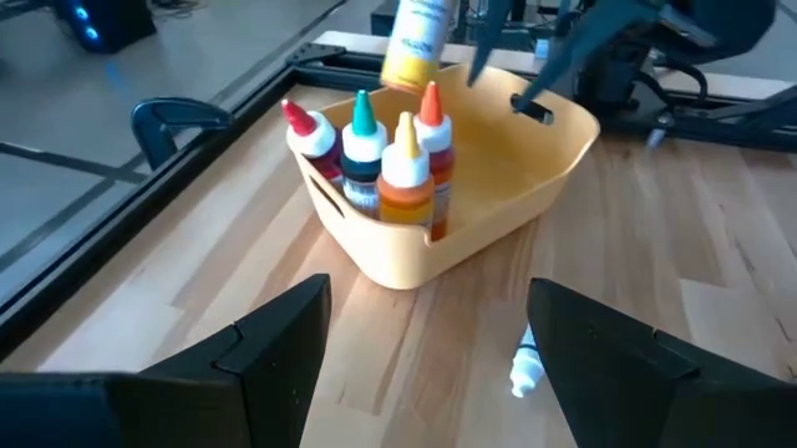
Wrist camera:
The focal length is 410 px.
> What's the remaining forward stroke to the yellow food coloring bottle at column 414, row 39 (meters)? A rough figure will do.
0.17 m
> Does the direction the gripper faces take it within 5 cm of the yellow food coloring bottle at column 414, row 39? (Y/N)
N
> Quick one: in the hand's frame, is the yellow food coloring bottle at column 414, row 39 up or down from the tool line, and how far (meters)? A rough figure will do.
up: 0.08 m
